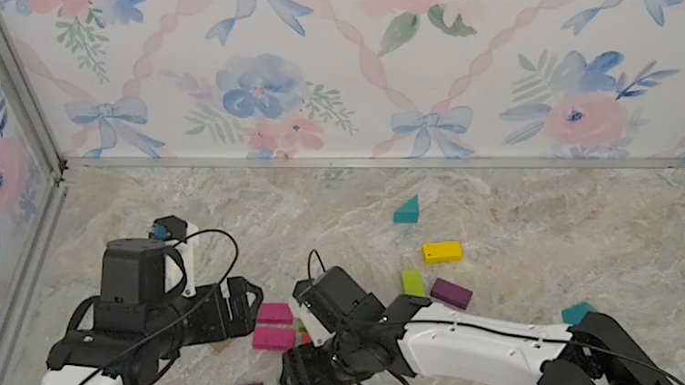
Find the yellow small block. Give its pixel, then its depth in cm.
(434, 254), 109.8 cm
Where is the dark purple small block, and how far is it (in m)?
(459, 296), 1.058 m
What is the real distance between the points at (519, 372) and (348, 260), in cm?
54.3
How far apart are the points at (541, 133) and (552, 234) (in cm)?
20.5
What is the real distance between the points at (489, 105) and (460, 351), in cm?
65.4
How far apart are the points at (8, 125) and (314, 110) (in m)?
0.513
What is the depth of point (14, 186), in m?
1.148
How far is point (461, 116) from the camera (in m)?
1.196
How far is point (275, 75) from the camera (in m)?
1.128
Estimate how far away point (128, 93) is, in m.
1.158
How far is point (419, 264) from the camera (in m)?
1.098
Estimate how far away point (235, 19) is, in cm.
104.7
